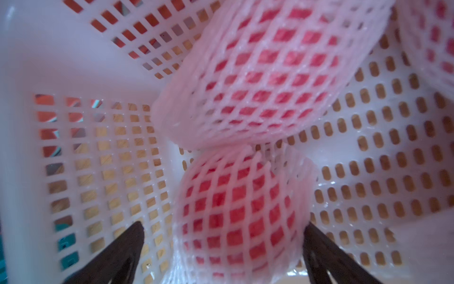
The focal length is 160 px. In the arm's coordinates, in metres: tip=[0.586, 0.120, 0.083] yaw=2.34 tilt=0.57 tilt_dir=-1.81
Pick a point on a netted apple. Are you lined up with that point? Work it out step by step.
Netted apple: at (235, 216)
Spot straight below the gripper: (223, 229)
Gap right in the image ≈ 0.010 m
Gap up in the image ≈ 0.012 m
Image right, in the arm's axes = (cos(yaw), sin(yaw)) = (cos(2.34), sin(2.34)) = (-0.696, 0.718)
Image up, in the arm's axes = (-sin(yaw), cos(yaw)) = (-0.718, -0.696)
Move = gap right × image right + gap up × image up = 0.010 × (-0.696, 0.718) + 0.012 × (-0.718, -0.696) = (-0.016, -0.001) m
New position = tip + move = (0.586, 0.120) + (-0.016, -0.001) = (0.570, 0.119) m
Length of the move = √((-0.016)² + (-0.001)²) = 0.016 m
Lined up (within 0.02 m)? 0.016 < 0.02, so yes
